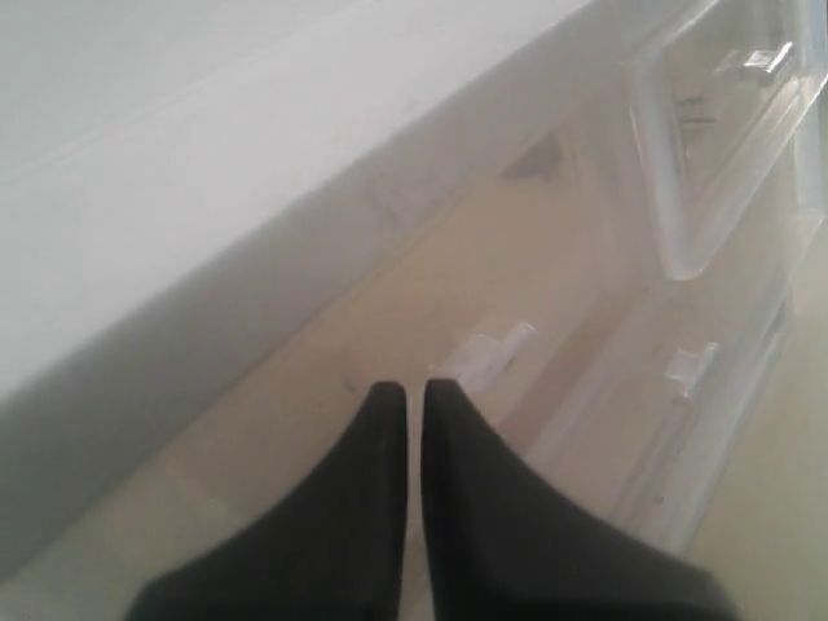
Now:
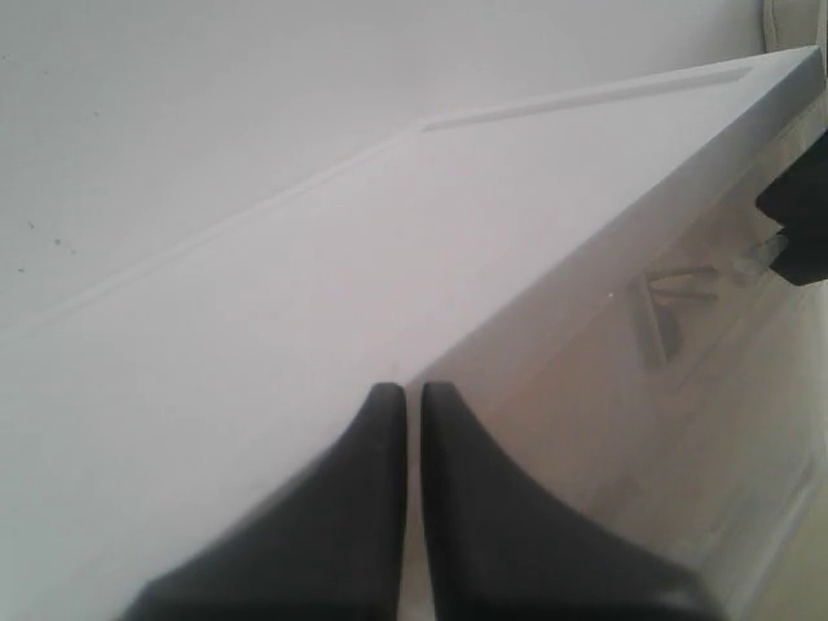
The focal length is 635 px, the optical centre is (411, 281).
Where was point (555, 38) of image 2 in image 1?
out of view
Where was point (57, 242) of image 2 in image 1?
out of view
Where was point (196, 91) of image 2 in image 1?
out of view
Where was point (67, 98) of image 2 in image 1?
out of view
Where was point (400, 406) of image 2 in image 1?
on the gripper
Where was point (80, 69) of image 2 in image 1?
out of view
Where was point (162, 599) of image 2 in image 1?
on the gripper
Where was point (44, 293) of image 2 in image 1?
out of view
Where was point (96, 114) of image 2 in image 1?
out of view
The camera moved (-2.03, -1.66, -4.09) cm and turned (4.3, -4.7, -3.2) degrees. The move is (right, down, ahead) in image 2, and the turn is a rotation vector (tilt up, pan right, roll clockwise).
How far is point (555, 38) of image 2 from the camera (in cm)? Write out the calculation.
In image 1: out of view, so can't triangulate
Depth by eye ≈ 51.9 cm
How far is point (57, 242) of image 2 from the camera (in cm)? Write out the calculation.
In image 1: out of view, so can't triangulate
Depth by eye ≈ 29.4 cm
